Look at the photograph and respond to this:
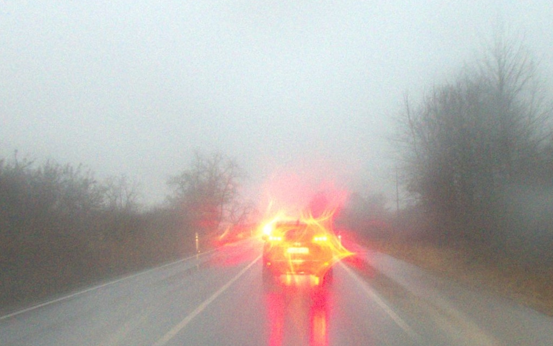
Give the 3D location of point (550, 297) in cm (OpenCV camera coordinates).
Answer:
(647, 280, 2029)

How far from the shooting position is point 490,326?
14.4 meters

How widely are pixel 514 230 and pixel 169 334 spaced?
3480cm

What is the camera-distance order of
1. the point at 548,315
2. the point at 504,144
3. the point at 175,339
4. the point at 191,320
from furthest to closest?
the point at 504,144 → the point at 548,315 → the point at 191,320 → the point at 175,339

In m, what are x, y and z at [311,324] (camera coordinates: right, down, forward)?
(0.83, 3.39, 20.47)

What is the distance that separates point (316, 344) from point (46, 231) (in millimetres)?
16152

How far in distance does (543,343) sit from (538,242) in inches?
1245

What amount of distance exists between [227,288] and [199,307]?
485 cm

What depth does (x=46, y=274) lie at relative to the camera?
104 feet

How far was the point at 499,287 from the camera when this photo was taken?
79.1 feet

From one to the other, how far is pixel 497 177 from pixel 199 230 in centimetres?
1804

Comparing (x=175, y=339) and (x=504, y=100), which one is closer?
(x=175, y=339)

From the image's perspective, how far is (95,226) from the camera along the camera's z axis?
147 ft

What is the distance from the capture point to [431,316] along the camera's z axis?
618 inches

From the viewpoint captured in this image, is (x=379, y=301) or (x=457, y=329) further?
(x=379, y=301)

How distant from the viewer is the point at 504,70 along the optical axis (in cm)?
5207

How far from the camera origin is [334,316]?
2056cm

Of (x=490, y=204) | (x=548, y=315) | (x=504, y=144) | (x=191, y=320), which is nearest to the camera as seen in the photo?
(x=191, y=320)

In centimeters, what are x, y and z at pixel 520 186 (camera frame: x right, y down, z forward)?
(1387, 70, 4920)

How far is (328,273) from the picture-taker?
813 inches

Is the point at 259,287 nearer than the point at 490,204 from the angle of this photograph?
Yes

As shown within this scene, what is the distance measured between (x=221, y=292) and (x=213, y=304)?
2.62 meters

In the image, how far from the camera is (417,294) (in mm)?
19192
